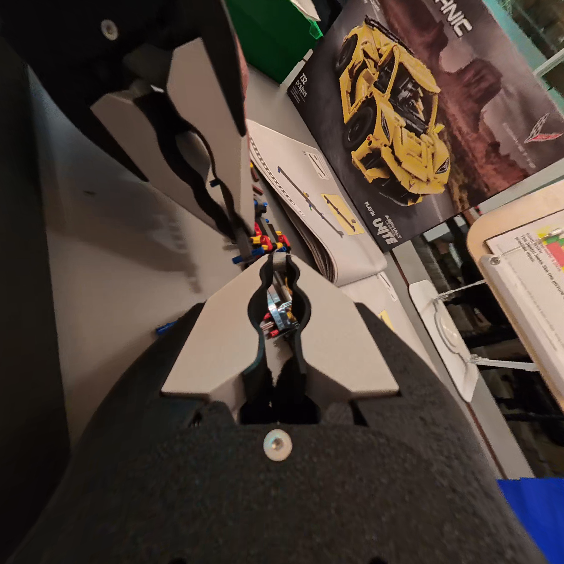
The estimated depth of point <175, 135> from the camera is 142mm.
Looking at point <122, 15> and point <557, 50>, the camera sits closer to point <122, 15>.
The segment joining point <557, 50> and point <305, 348> has a length of 4988mm.
In this image, the depth of point <218, 279> is roughly 196mm.
Measured from the camera, point <499, 387> is 2114mm away.
From where the picture was taken, point <367, 196> is about 441mm away.
distance from point <175, 135> to point <367, 196> is roughly 379mm
